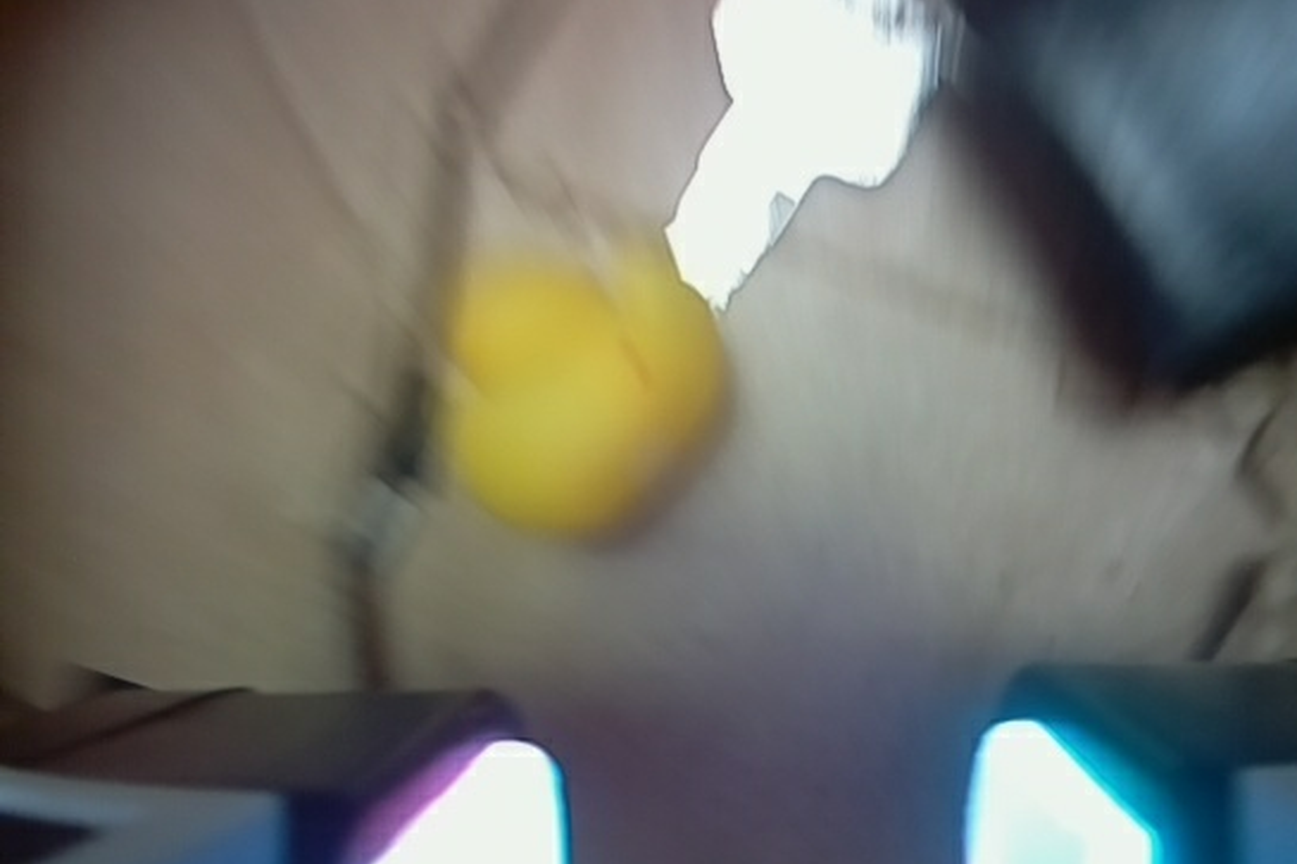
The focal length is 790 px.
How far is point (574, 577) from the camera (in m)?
0.107
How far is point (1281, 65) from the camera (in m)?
0.072
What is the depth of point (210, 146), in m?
0.108
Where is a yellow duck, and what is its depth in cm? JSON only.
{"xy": [584, 393], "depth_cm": 10.0}
